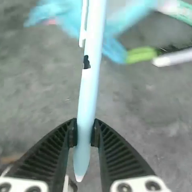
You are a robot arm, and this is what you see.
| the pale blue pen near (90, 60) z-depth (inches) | 4.9 |
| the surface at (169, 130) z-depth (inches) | 10.2 |
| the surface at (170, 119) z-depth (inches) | 10.0 |
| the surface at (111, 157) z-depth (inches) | 3.8 |
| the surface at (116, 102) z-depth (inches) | 9.6 |
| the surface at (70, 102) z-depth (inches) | 9.4 |
